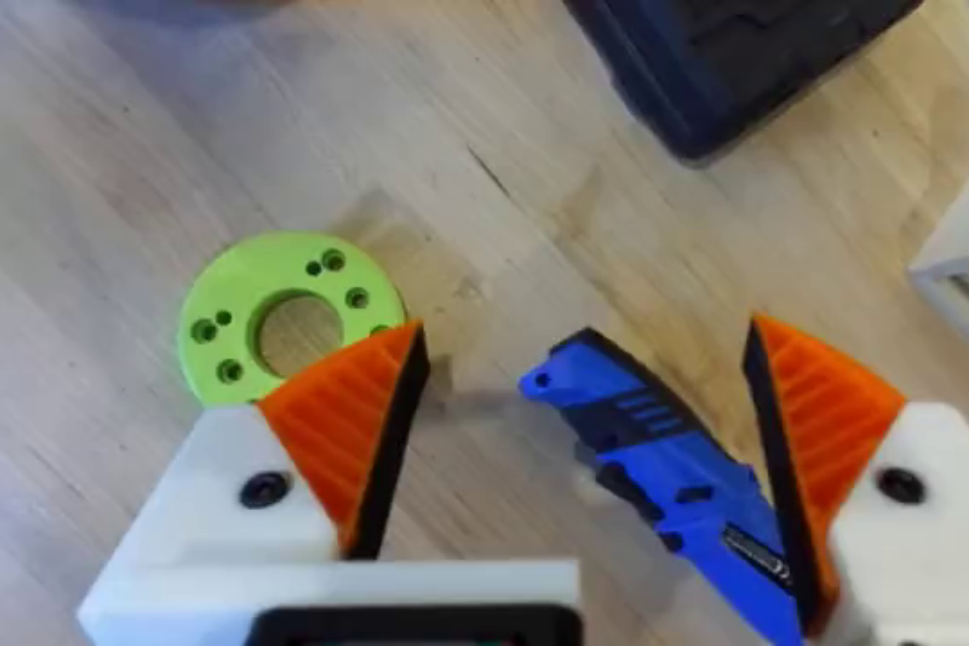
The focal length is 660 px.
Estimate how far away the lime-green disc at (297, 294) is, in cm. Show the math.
True size ≈ 8.3 cm
Opposite edges: (179, 357), (368, 258)
Size in the image = sqrt((368 - 179)^2 + (357 - 258)^2) = 213 px
Distance from the camera = focal length * true size / size in the image = 660 * 8.3 / 213 = 25.7 cm
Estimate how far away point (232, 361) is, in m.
0.268
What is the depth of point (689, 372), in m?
0.335
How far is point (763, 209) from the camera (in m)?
0.356
